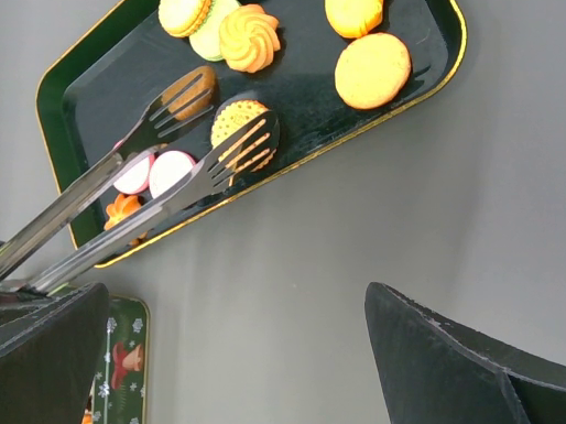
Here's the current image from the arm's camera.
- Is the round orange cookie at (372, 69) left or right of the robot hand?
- Right, judging by the image.
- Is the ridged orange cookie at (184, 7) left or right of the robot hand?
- Left, judging by the image.
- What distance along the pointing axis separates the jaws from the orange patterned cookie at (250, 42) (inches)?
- 7.6 inches ahead.
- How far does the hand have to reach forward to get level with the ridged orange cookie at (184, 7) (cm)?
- Something like 23.8 centimeters.
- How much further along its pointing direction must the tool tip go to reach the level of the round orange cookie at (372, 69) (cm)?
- 15.1 centimeters along the approach axis.
